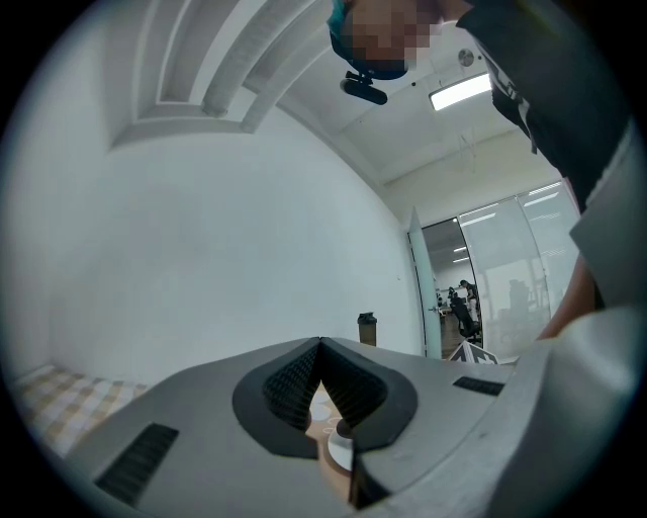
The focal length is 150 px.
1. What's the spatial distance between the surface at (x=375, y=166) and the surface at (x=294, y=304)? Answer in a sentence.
The estimated distance from the surface at (x=294, y=304) to the surface at (x=375, y=166) is 10.1 ft.
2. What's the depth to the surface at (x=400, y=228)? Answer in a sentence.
Measured from the camera, the surface at (x=400, y=228) is 8.6 ft away.
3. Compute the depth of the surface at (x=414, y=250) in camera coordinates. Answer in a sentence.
As far as I can tell, the surface at (x=414, y=250) is 7.8 ft from the camera.
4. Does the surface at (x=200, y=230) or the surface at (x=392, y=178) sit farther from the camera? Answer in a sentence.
Between the surface at (x=200, y=230) and the surface at (x=392, y=178), the object deeper in the scene is the surface at (x=392, y=178).
